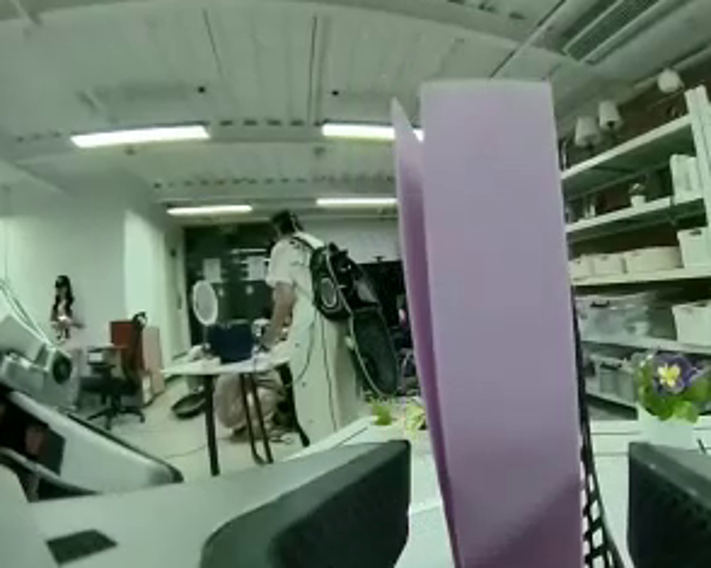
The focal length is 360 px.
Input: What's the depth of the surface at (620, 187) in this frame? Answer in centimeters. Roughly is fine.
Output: 256
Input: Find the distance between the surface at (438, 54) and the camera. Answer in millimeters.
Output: 2677
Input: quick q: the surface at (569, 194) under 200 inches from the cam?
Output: Yes
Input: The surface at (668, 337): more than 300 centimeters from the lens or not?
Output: No
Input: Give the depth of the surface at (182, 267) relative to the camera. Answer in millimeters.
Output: 6619
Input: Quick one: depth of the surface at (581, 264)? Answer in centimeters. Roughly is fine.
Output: 232
